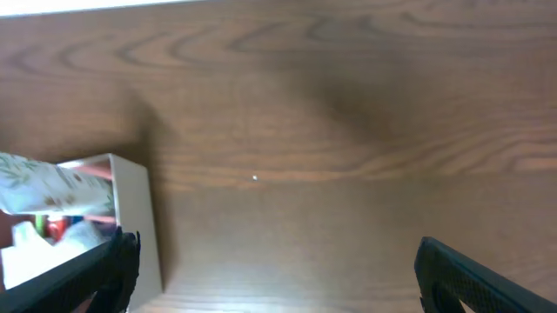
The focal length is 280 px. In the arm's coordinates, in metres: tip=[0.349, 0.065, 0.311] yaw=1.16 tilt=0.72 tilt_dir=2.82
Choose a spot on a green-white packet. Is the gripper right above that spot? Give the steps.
Green-white packet: at (43, 188)
Where the gripper would land: (292, 243)
Gap right in the image ≈ -0.240 m
Gap up in the image ≈ 0.050 m
Image right, in the arm's axes = (cos(yaw), sin(yaw)) = (cos(1.16), sin(1.16)) = (0.399, 0.917)
Image up, in the arm's axes = (-sin(yaw), cos(yaw)) = (-0.917, 0.399)
Move = gap right × image right + gap up × image up = -0.240 × (0.399, 0.917) + 0.050 × (-0.917, 0.399) = (-0.142, -0.200) m
Goal = tip + move = (0.349, 0.065) + (-0.142, -0.200) = (0.207, -0.135) m
Distance to move = √((-0.142)² + (-0.200)²) = 0.245 m
Lined up (within 0.02 m)? 0.245 ≥ 0.02, so no
